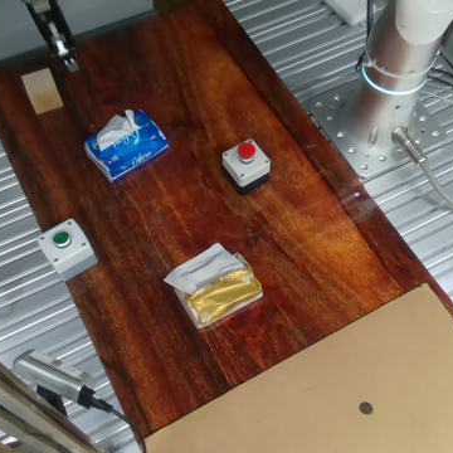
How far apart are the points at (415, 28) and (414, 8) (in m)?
0.05
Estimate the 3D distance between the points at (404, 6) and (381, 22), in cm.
9.1
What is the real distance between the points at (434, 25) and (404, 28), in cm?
4.8
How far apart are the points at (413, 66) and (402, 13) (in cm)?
12.8
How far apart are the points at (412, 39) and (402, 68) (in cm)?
6.8
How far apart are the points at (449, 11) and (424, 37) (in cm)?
5.8
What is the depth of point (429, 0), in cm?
88.8
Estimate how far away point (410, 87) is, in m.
1.07
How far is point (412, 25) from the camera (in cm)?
93.4
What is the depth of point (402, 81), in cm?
105.1
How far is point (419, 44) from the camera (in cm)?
97.5
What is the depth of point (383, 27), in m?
0.99
